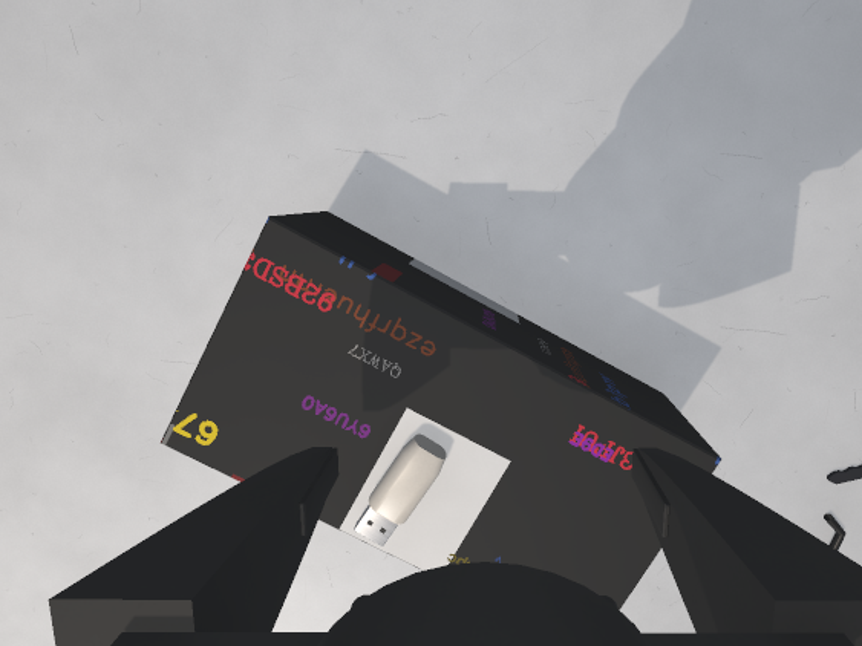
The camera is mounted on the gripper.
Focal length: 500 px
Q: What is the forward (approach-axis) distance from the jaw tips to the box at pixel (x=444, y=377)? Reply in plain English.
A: Moving straight along its axis, the tool tip reaches the level of the box at pixel (x=444, y=377) after 2.5 cm.
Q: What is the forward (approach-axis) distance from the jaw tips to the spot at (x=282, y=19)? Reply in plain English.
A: Moving straight along its axis, the tool tip reaches the level of the spot at (x=282, y=19) after 8.7 cm.
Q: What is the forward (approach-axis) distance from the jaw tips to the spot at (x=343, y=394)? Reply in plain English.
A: Moving straight along its axis, the tool tip reaches the level of the spot at (x=343, y=394) after 2.5 cm.
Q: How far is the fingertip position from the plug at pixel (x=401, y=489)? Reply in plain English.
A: Measured from the fingertips, the plug at pixel (x=401, y=489) is 3.7 cm away.
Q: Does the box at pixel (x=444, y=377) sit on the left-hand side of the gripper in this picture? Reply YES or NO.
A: YES
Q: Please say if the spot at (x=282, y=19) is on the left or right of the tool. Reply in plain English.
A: Relative to the end effector, the spot at (x=282, y=19) falls on the left.
